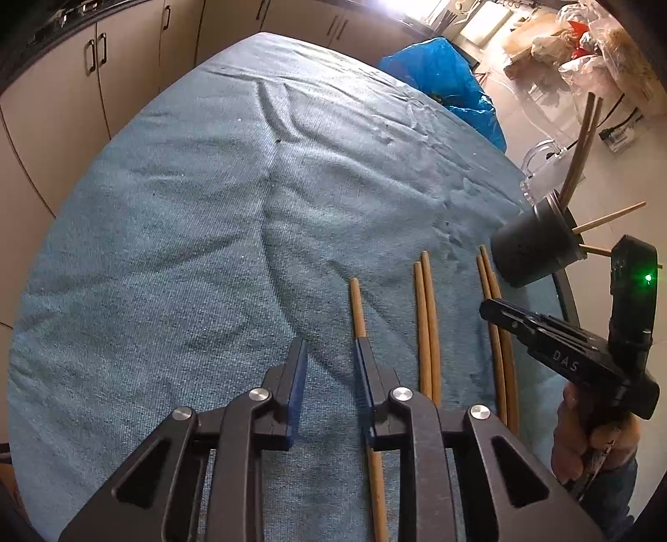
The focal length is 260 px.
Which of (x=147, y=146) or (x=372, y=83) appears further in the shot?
(x=372, y=83)

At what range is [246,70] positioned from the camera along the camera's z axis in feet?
0.70

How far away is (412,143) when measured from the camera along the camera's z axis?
10.46 inches

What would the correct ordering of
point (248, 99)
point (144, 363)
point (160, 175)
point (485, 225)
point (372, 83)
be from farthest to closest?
point (372, 83), point (485, 225), point (248, 99), point (160, 175), point (144, 363)

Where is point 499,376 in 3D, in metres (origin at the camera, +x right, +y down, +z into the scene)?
(0.150, 0.087, 0.182)

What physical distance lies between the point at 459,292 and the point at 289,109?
230 mm

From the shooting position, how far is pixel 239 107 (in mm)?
184

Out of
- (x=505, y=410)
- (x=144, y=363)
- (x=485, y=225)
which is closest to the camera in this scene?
(x=144, y=363)

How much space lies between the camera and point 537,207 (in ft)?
0.64

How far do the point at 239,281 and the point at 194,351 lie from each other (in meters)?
0.04

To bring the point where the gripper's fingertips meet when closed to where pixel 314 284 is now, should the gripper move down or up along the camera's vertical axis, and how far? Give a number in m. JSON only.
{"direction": "up", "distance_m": 0.032}

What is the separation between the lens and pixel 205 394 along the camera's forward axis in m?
0.10

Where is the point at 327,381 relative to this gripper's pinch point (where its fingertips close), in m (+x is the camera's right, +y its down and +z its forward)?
(-0.002, 0.021, 0.001)

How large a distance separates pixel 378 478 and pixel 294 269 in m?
0.14

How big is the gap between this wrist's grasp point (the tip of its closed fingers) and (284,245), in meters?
0.07

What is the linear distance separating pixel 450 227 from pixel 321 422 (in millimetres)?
205

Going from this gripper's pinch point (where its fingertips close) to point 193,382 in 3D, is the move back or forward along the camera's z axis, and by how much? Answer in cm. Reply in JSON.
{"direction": "back", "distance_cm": 2.6}

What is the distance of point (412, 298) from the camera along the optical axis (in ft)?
0.58

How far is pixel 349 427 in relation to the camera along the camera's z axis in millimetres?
125

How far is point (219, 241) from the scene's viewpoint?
13.6cm

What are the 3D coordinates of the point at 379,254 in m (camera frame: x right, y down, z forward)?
(0.034, -0.018, 0.178)

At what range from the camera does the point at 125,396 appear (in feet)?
0.28

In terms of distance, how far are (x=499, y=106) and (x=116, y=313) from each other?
1.24 m

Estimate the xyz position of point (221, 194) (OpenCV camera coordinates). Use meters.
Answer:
(-0.070, -0.054, 0.147)

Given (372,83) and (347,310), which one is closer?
(347,310)

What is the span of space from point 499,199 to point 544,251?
0.537 ft

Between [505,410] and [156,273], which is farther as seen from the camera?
[505,410]
